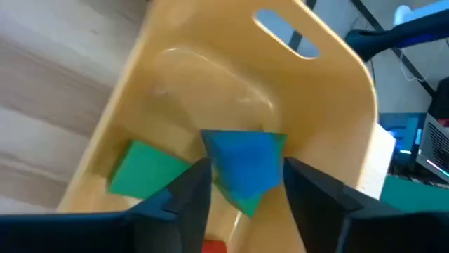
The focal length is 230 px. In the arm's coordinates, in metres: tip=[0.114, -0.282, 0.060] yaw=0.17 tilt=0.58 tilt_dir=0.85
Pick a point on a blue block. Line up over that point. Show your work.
Blue block: at (241, 163)
Where the gripper would land: (227, 159)
Offset right in the picture: about 0.009 m
Offset up in the picture: about -0.003 m
Picture right, in the arm's axes = (cos(yaw), sin(yaw)) = (cos(0.17), sin(0.17)) = (0.986, 0.169)
Picture up, in the arm's axes = (-sin(yaw), cos(yaw)) = (-0.169, 0.986)
Move = offset right * picture right + offset up * picture up = 0.009 * (0.986, 0.169) + (-0.003) * (-0.169, 0.986) = (0.009, -0.001) m
Target = tip + move = (0.114, -0.282) + (0.009, -0.001) = (0.123, -0.283) m
Distance to move = sqrt(0.009^2 + (-0.001)^2) = 0.009 m
Lined up before moving (within 0.02 m)? 0.009 < 0.02, so yes
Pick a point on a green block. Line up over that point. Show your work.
Green block: at (144, 171)
Where the gripper would land: (227, 159)
Offset right in the picture: about -0.041 m
Offset up in the picture: about -0.009 m
Picture right, in the arm's axes = (cos(yaw), sin(yaw)) = (cos(0.17), sin(0.17)) = (0.986, 0.169)
Picture up, in the arm's axes = (-sin(yaw), cos(yaw)) = (-0.169, 0.986)
Move = offset right * picture right + offset up * picture up = -0.041 * (0.986, 0.169) + (-0.009) * (-0.169, 0.986) = (-0.039, -0.016) m
Target = tip + move = (0.114, -0.282) + (-0.039, -0.016) = (0.075, -0.298) m
Distance to move = sqrt((-0.039)^2 + (-0.016)^2) = 0.042 m
Lined up before moving (within 0.02 m)? 0.042 >= 0.02, so no
